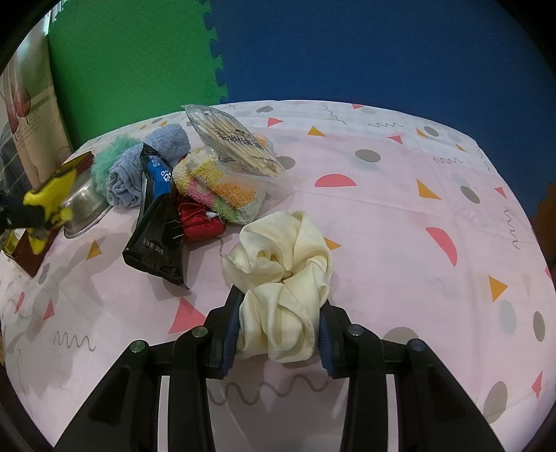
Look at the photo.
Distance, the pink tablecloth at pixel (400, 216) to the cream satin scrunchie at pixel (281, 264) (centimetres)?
Around 11.8 centimetres
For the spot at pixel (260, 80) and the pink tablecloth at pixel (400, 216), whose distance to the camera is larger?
The spot at pixel (260, 80)
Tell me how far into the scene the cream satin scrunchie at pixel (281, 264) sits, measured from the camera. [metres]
Around 0.100 metres
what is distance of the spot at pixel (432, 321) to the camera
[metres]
Around 0.099 metres
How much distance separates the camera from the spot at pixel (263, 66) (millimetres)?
Around 330 millimetres
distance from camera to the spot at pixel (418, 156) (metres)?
Around 0.220 metres
